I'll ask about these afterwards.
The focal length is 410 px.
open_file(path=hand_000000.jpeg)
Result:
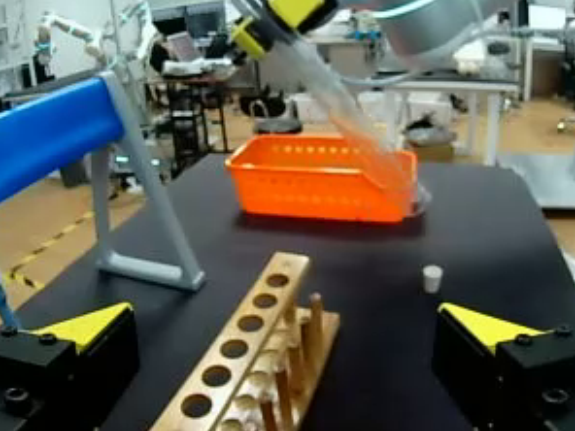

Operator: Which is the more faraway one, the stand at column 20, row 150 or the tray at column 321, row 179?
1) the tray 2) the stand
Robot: 1
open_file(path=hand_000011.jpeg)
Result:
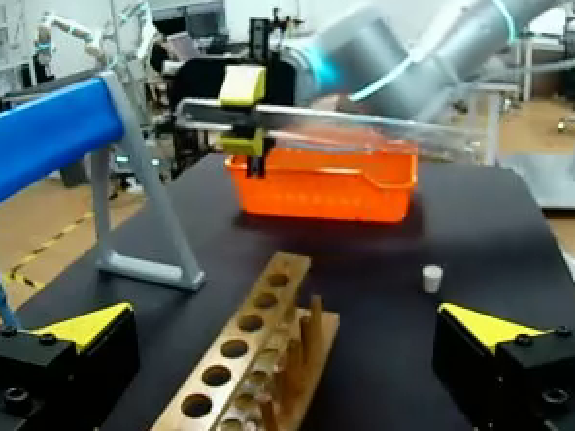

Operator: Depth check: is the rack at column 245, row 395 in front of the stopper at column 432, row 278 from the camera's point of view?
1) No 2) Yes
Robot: 2
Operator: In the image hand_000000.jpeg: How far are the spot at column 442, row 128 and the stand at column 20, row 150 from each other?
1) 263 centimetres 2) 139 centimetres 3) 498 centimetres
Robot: 1
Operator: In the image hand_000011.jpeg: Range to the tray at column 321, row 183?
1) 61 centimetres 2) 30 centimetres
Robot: 1
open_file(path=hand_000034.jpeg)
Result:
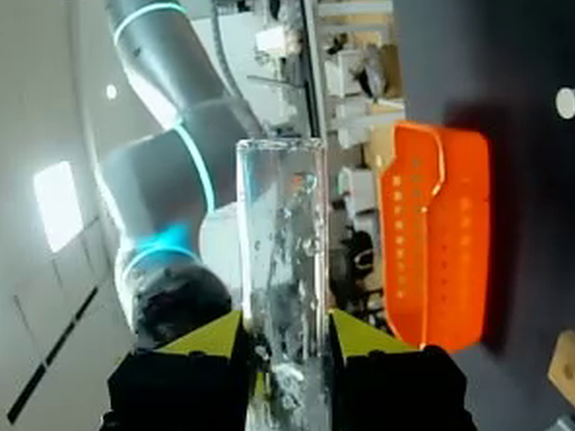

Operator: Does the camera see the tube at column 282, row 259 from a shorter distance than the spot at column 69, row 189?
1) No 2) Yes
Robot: 2
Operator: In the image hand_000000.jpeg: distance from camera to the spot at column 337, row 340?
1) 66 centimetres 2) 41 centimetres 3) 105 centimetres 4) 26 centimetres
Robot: 2
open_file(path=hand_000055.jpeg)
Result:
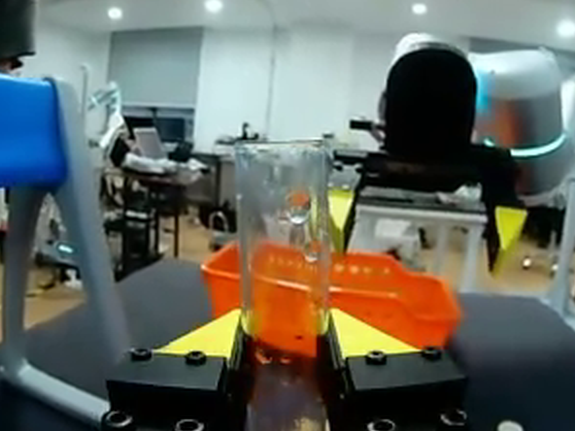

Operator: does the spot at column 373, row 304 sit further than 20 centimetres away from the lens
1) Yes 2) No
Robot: 1
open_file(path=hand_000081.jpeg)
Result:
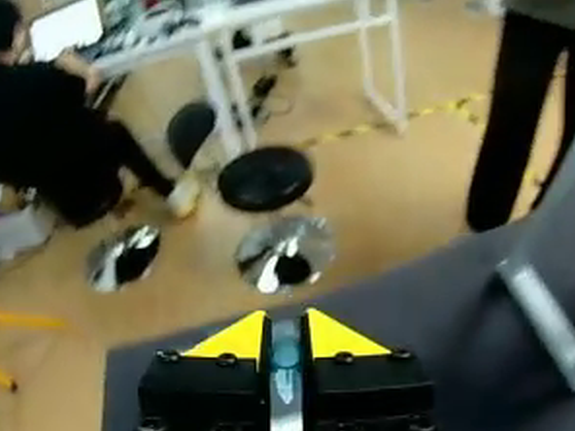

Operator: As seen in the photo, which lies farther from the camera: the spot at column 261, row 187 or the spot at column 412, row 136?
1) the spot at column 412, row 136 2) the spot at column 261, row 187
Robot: 1
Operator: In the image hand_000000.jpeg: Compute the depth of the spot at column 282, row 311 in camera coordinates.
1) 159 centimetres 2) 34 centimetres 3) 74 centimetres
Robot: 2
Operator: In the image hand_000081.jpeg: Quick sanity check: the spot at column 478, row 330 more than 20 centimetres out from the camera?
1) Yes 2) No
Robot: 1
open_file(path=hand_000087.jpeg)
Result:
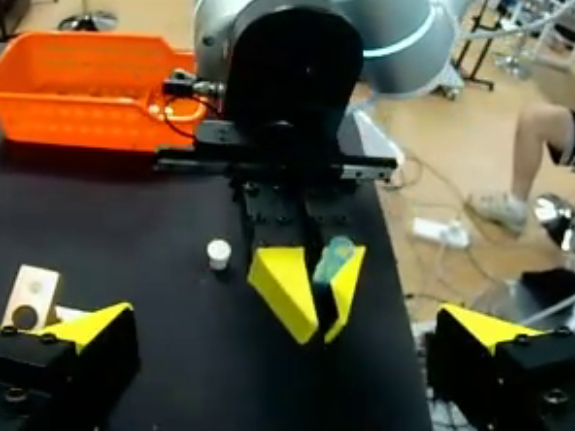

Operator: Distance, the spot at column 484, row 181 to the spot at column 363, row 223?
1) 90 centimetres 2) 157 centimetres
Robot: 2
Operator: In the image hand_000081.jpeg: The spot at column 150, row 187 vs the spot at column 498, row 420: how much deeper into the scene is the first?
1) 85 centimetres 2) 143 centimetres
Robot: 2
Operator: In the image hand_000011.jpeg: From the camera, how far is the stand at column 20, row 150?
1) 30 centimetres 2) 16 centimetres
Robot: 1
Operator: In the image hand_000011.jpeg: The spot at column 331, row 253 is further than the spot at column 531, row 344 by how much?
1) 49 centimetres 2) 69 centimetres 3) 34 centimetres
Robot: 1
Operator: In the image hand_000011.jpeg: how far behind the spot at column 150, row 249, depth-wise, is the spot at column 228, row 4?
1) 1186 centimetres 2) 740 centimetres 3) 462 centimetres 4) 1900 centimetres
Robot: 3
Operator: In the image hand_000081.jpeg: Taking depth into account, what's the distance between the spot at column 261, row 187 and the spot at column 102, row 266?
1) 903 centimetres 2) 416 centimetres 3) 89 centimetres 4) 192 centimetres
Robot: 3
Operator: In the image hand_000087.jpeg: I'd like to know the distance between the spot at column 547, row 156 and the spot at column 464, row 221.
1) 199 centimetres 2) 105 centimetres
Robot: 2
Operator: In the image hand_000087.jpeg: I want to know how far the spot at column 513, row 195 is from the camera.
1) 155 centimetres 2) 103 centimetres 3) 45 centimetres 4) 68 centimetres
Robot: 1
